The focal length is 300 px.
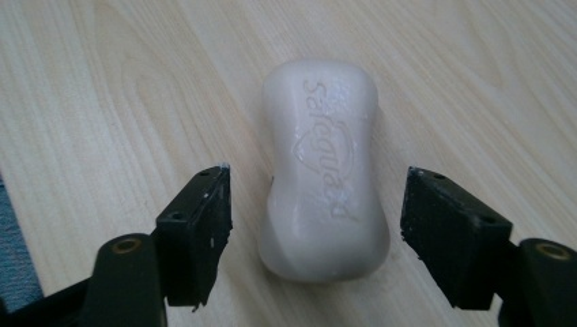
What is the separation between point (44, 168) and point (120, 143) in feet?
0.11

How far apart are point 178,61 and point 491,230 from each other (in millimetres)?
149

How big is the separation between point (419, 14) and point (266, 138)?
11.7cm

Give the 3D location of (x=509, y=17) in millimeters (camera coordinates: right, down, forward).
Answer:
(131, -86, 174)

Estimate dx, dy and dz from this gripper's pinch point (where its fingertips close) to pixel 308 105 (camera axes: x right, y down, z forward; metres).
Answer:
(-0.001, -0.030, 0.006)

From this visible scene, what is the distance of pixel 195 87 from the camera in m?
0.15

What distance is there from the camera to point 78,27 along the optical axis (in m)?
0.15

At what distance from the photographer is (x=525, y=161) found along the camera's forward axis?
5.92 inches

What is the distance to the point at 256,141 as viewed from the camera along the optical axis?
0.14 metres

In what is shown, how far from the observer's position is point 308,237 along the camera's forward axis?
10.6cm

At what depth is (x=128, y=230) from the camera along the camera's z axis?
129 mm

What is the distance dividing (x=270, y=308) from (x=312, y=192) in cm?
5.6

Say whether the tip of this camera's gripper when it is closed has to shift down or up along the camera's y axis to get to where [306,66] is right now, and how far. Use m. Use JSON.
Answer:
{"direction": "up", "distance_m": 0.048}

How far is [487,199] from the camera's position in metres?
0.14

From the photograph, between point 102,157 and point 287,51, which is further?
point 287,51

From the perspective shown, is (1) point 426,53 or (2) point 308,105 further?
(1) point 426,53

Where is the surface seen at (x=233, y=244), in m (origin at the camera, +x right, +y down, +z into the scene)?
(-0.024, 0.036, 0.131)

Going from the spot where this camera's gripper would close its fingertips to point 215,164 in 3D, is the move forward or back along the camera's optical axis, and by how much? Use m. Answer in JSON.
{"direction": "forward", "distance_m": 0.027}

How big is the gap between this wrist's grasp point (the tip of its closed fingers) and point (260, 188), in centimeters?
3.4

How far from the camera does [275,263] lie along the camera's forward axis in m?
0.11

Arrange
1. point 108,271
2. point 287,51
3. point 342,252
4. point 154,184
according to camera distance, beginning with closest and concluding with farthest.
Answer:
point 108,271 → point 342,252 → point 154,184 → point 287,51

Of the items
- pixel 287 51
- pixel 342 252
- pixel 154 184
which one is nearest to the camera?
pixel 342 252

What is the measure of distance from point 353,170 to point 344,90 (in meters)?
0.03

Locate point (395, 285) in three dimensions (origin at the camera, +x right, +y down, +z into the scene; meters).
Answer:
(0.048, 0.054, 0.131)

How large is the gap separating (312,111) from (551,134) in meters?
0.14

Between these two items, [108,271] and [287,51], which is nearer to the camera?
[108,271]

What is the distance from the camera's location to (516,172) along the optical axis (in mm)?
149
